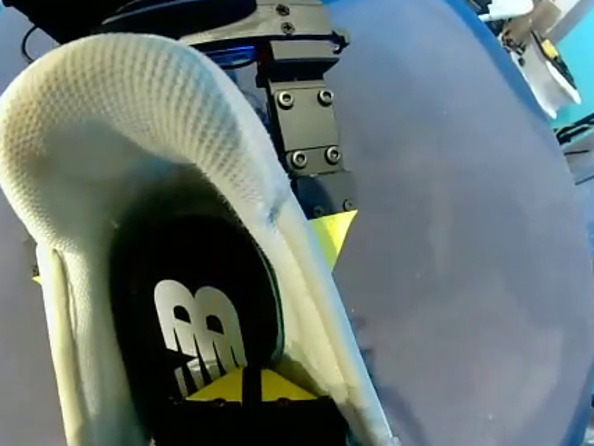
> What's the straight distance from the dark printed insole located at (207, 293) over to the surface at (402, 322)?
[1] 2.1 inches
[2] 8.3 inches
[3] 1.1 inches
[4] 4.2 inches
[4]
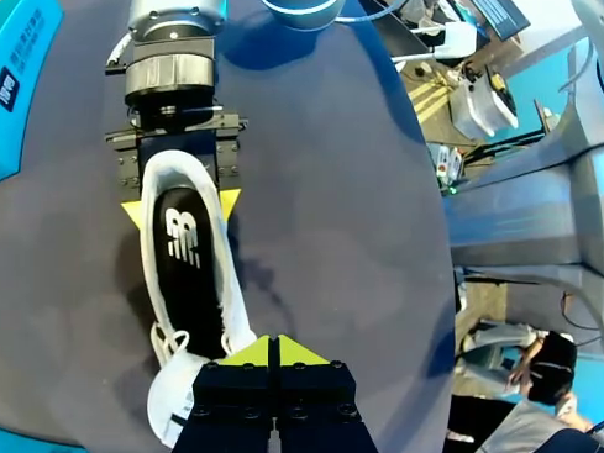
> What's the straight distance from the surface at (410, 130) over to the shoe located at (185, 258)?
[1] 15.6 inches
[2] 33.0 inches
[1]
